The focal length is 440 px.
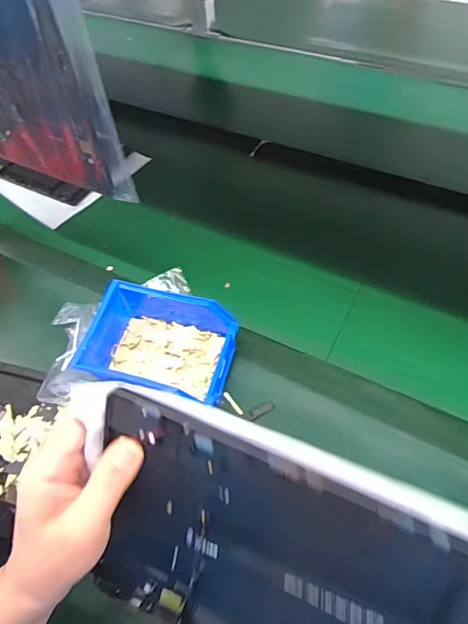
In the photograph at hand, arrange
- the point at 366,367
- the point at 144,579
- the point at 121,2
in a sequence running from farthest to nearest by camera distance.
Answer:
the point at 121,2
the point at 366,367
the point at 144,579

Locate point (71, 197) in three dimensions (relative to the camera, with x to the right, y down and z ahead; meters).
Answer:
(-0.281, -0.197, 0.760)

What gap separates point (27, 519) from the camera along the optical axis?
0.741ft

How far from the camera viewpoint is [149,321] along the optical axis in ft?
1.737

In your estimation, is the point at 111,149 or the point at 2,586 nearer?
the point at 2,586

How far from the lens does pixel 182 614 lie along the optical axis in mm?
264

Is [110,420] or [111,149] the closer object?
[110,420]

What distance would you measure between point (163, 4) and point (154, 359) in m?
1.868

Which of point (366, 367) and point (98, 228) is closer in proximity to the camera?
point (366, 367)

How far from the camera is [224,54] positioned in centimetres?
111.8

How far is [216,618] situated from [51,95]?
1.345 ft

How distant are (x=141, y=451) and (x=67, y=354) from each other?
28.9cm

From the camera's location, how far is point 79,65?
13.63 inches

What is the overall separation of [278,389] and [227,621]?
24.7 cm

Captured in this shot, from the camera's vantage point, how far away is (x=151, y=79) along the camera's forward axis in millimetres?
1077

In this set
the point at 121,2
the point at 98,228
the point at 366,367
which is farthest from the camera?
the point at 121,2

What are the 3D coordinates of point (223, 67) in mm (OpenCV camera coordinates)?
(-28, -631, 1138)

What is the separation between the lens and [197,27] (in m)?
1.100

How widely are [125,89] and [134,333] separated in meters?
0.782

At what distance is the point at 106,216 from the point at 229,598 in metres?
0.583

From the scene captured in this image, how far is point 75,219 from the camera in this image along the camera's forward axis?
0.702 meters

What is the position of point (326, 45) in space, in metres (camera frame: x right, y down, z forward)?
(0.488, -1.412, 2.331)

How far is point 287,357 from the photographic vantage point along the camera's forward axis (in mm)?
488
